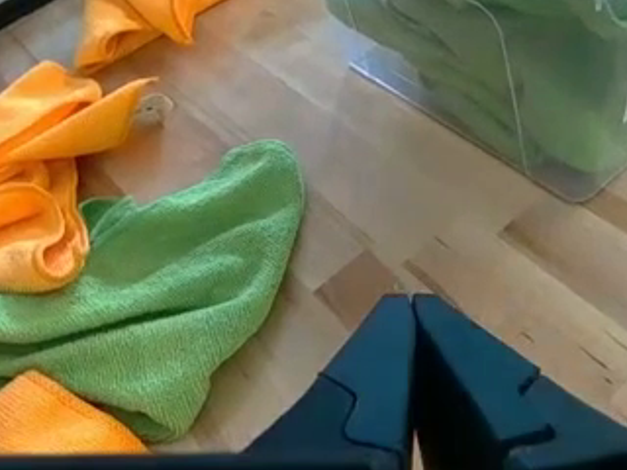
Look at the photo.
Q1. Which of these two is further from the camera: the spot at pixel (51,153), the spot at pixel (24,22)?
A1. The spot at pixel (24,22).

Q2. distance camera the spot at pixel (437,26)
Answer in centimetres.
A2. 32.2 centimetres.

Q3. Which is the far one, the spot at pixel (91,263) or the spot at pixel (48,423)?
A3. The spot at pixel (91,263).

